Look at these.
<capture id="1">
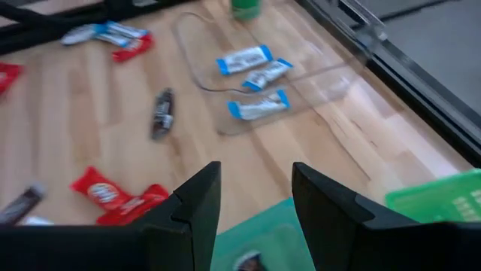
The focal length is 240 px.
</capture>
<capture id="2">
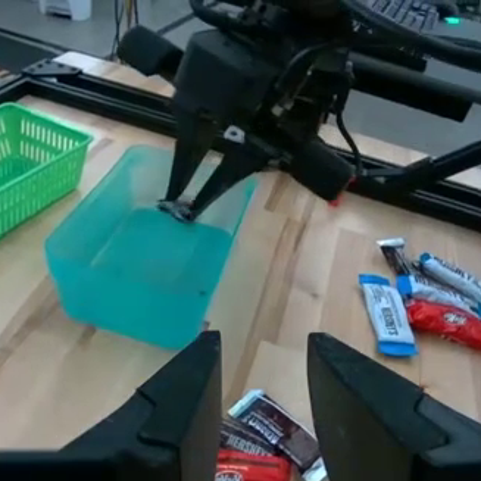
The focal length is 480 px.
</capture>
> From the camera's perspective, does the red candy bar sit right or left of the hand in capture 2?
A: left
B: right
B
